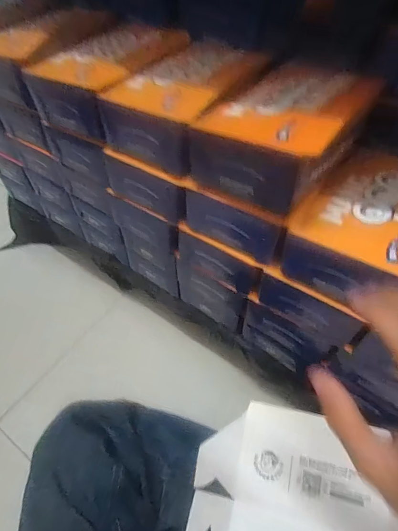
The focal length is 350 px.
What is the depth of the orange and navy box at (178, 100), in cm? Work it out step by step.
Endpoints: (214, 40), (128, 156)
Real size ≈ 16.0 cm
Size in pixels = √((214 − 128)² + (156 − 40)²) = 144 px
Depth = focal length × real size / size in pixels = 350 × 16.0 / 144 = 38.9 cm
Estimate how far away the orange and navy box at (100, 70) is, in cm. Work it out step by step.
Endpoints: (38, 113), (189, 39)
Real size ≈ 21.0 cm
Size in pixels = √((189 − 38)² + (113 − 39)²) = 168 px
Depth = focal length × real size / size in pixels = 350 × 21.0 / 168 = 43.8 cm
